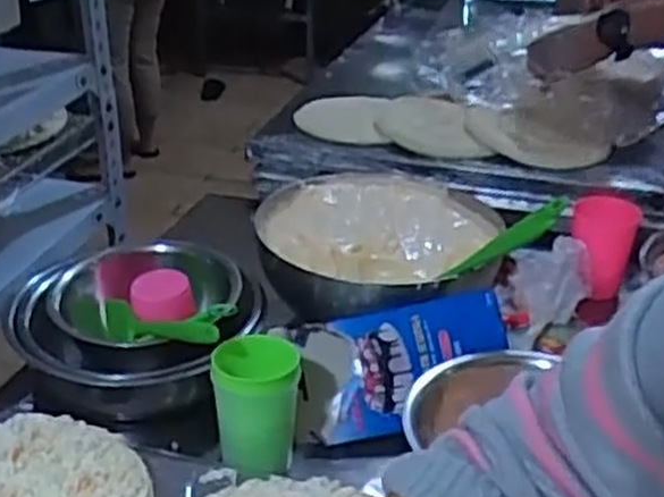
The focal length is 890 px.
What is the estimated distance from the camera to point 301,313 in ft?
3.120

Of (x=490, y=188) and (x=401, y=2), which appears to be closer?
(x=490, y=188)

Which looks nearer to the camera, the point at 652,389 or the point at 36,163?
the point at 652,389

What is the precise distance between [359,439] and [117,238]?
473mm

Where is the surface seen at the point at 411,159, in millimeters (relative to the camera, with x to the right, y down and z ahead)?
(112, -127, 1272)

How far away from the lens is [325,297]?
2.912 feet

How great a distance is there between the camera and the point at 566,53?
123.7 centimetres

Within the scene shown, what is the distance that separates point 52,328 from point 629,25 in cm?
83.1

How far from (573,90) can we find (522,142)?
9.8cm

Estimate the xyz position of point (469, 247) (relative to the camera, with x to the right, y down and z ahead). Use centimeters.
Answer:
(15.4, 0.0, 100.8)

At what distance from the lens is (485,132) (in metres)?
1.298

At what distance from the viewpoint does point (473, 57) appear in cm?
139.6

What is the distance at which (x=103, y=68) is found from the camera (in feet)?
3.489

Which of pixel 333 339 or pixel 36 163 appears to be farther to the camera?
pixel 36 163

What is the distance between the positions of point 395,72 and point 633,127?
0.553 metres

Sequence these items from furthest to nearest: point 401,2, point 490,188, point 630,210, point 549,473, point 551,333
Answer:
point 401,2, point 490,188, point 630,210, point 551,333, point 549,473

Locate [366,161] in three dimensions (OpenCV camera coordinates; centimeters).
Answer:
(4.9, -12.6, 129.1)

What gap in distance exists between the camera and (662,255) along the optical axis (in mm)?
1045

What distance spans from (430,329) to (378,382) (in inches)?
2.80

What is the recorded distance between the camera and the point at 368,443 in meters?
0.821

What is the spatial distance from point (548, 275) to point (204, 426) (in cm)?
41.3

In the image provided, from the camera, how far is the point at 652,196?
1.179 metres

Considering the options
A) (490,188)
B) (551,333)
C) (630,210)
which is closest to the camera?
(551,333)
